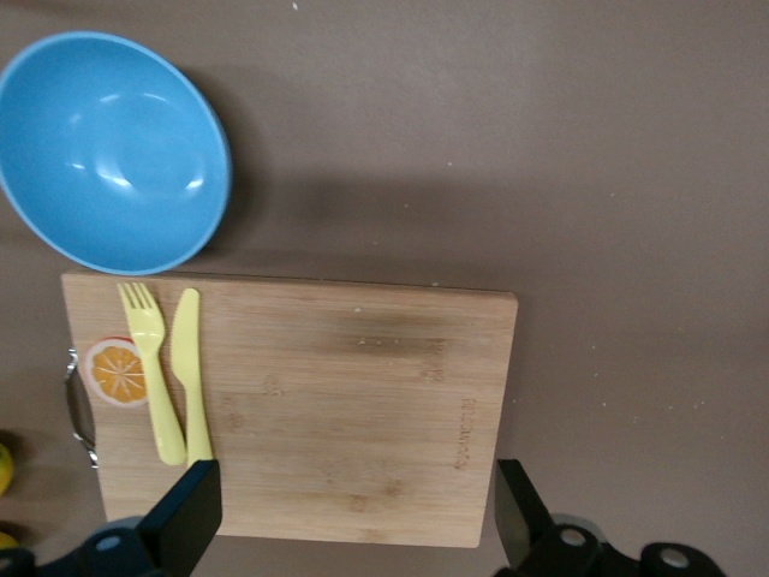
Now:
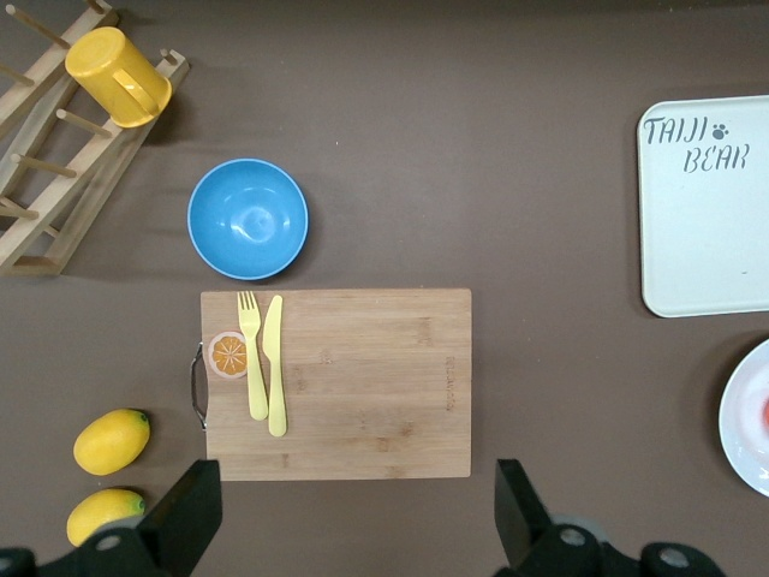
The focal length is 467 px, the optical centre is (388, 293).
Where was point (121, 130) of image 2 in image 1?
out of view
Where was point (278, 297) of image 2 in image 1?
[191, 291]
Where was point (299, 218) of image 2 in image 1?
[215, 156]
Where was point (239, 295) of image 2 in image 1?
[122, 287]
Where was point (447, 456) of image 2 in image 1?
[449, 522]
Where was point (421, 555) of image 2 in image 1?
out of view
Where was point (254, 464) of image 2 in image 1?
hidden
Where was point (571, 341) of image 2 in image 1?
[662, 382]
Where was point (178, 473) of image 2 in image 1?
[69, 510]
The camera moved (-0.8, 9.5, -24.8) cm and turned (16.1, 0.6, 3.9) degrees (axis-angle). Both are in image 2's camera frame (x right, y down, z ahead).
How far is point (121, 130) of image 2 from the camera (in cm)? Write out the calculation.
Same point in image 1: out of view, so can't triangulate
Estimated depth ≈ 50.9 cm
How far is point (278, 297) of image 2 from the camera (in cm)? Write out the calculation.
Same point in image 1: (191, 291)
Lens distortion: small
Corrected for the turn = (191, 291) rotated by (-16.1, -0.6, -3.9) degrees = (181, 440)
Parallax in y = 440 - 297 = 143 px
Pixels from centre = 440 - 293 = 147 px
Depth = (focal length · move down - pixels from centre · move ahead) / parallax = (467 · 9.5 - 147 · (-24.8)) / 143 = (4436.5 - (-3645.6)) / 143 = 8082.1 / 143 = 56.5 cm
